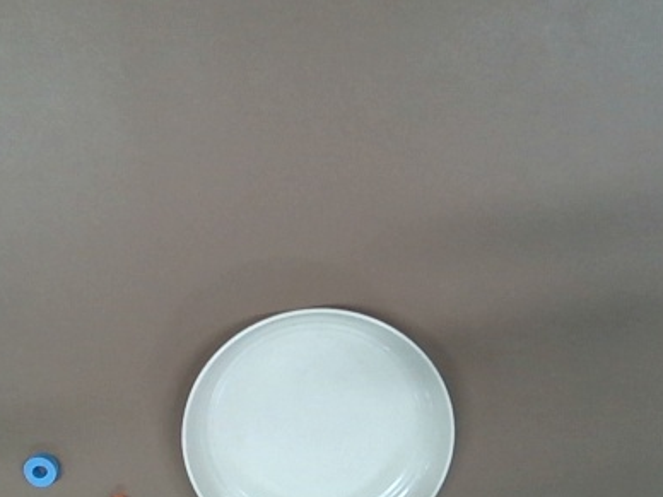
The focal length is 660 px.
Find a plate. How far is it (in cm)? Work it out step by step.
Position in the image: (320, 426)
Edge pixels: (183, 434), (453, 434)
Size in pixels = 453 − 183 = 270 px
Real size ≈ 19.7 cm
Distance = focal length × real size ÷ size in pixels = 660 × 19.7 ÷ 270 = 48.2 cm
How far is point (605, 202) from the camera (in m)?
0.464
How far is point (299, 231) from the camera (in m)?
0.468
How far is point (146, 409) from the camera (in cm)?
50.0
